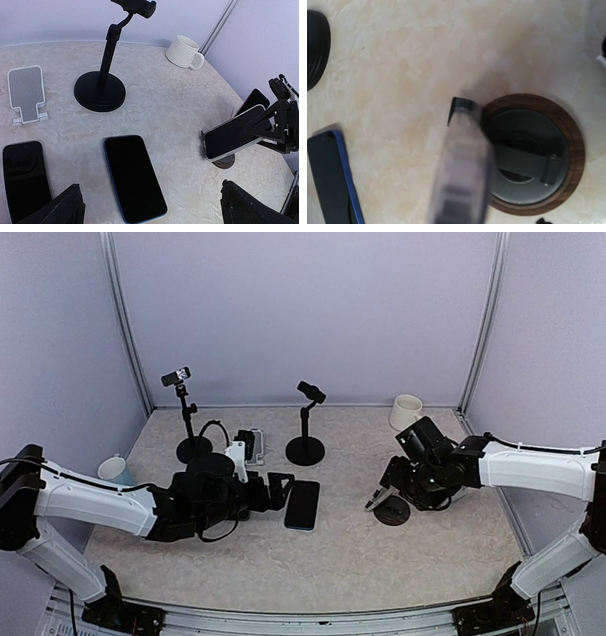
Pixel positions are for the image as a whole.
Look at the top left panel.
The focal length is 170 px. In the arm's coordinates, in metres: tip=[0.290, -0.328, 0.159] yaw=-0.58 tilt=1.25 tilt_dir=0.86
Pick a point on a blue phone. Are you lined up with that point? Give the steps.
Blue phone: pixel (134, 177)
Where the gripper would land if lowered straight down: (112, 217)
Offset right in the image ≈ 0.027 m
Offset up in the image ≈ 0.066 m
Image right, in the arm's axes = (cos(yaw), sin(yaw)) = (cos(-0.58), sin(-0.58)) = (0.836, -0.548)
Image up, in the arm's axes = (-sin(yaw), cos(yaw)) = (0.548, 0.836)
Move = offset right * image right + offset up * image up = 0.027 * (0.836, -0.548) + 0.066 * (0.548, 0.836) = (0.059, 0.040) m
New position = tip + move = (0.290, -0.328) + (0.059, 0.040) = (0.349, -0.288) m
Length of the move = sqrt(0.059^2 + 0.040^2) = 0.071 m
Lined up (within 0.02 m)? 0.071 >= 0.02, so no
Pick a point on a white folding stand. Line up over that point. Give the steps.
White folding stand: pixel (27, 93)
Where the gripper would land if lowered straight down: (112, 217)
Offset right in the image ≈ -0.180 m
Offset up in the image ≈ 0.150 m
Image right, in the arm's axes = (cos(yaw), sin(yaw)) = (cos(-0.58), sin(-0.58)) = (0.836, -0.548)
Image up, in the arm's axes = (-sin(yaw), cos(yaw)) = (0.548, 0.836)
Move = offset right * image right + offset up * image up = -0.180 * (0.836, -0.548) + 0.150 * (0.548, 0.836) = (-0.068, 0.224) m
New position = tip + move = (0.290, -0.328) + (-0.068, 0.224) = (0.222, -0.104) m
Length of the move = sqrt((-0.068)^2 + 0.224^2) = 0.234 m
Lined up to begin with (within 0.02 m)? 0.234 >= 0.02, so no
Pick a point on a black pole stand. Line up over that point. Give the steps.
Black pole stand: pixel (100, 90)
Where the gripper would land if lowered straight down: (112, 217)
Offset right in the image ≈ -0.057 m
Offset up in the image ≈ 0.226 m
Image right, in the arm's axes = (cos(yaw), sin(yaw)) = (cos(-0.58), sin(-0.58)) = (0.836, -0.548)
Image up, in the arm's axes = (-sin(yaw), cos(yaw)) = (0.548, 0.836)
Move = offset right * image right + offset up * image up = -0.057 * (0.836, -0.548) + 0.226 * (0.548, 0.836) = (0.076, 0.220) m
New position = tip + move = (0.290, -0.328) + (0.076, 0.220) = (0.366, -0.108) m
Length of the move = sqrt(0.076^2 + 0.220^2) = 0.233 m
Lined up to begin with (within 0.02 m)? 0.233 >= 0.02, so no
